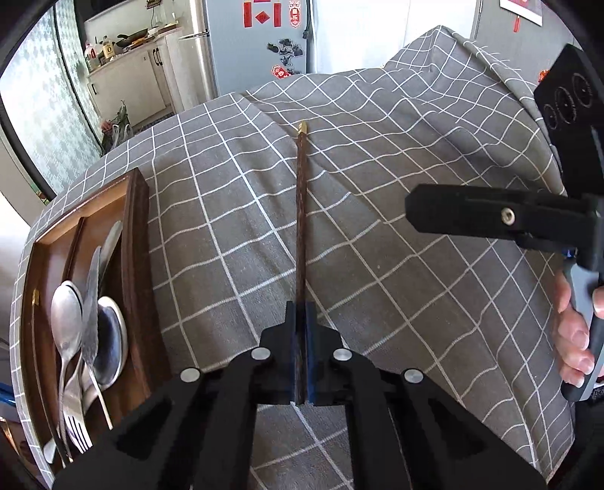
How far into the scene is pixel (320, 122), counting from the camera?
Options: 15.9 centimeters | 23.4 centimeters
Answer: 23.4 centimeters
Can you measure pixel (320, 122) to pixel (342, 360)?
Options: 24.3 centimeters | 51.0 centimeters
Answer: 24.3 centimeters
please estimate depth for pixel (342, 360)
Options: 7.5 centimeters | 10.8 centimeters
Answer: 7.5 centimeters
What distance is there between pixel (385, 75) and pixel (364, 358)?
Options: 39.6 centimeters | 19.1 centimeters
Answer: 39.6 centimeters
Find which of pixel (134, 84) and pixel (385, 75) lies farther from the camera.
Options: pixel (134, 84) | pixel (385, 75)
Answer: pixel (134, 84)
